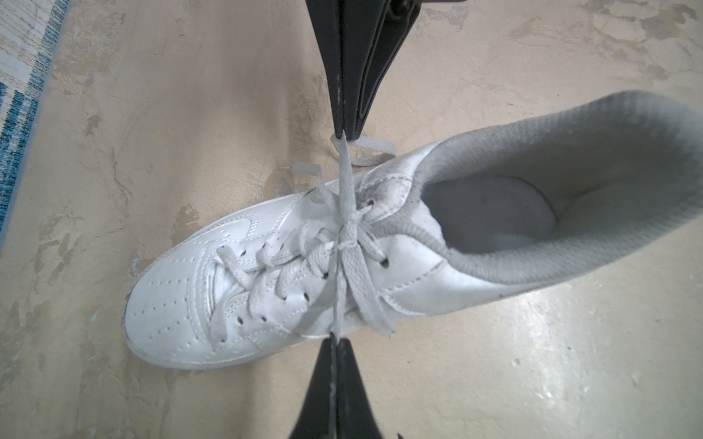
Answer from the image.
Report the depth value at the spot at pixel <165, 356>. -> 141 mm.
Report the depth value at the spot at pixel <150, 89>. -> 263 mm.
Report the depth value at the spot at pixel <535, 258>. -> 93 mm.
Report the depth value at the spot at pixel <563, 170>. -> 113 mm.
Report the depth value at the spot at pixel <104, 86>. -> 272 mm.
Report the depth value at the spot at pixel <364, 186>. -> 107 mm.
